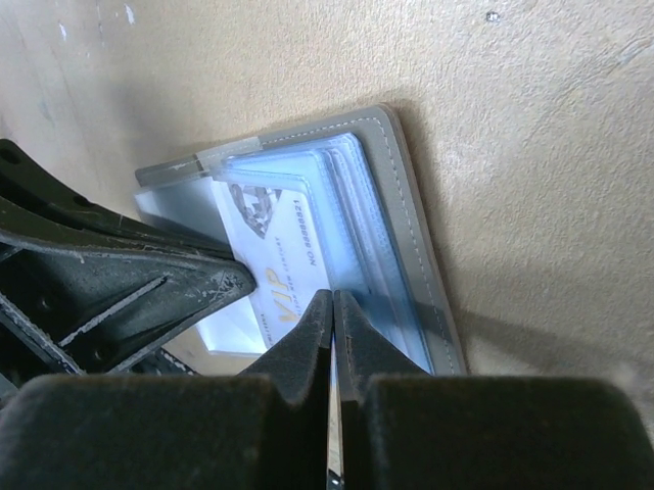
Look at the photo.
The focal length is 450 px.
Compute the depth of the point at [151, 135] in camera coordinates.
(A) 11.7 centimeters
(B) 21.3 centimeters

(B)

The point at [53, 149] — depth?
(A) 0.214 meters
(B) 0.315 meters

(B)

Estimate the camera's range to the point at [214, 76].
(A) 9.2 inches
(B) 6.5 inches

(B)

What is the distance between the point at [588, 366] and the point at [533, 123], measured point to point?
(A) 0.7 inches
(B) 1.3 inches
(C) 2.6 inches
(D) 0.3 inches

(C)

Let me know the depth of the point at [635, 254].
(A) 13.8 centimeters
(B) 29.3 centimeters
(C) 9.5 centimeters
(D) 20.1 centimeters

(C)

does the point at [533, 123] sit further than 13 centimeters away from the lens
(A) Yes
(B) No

(B)

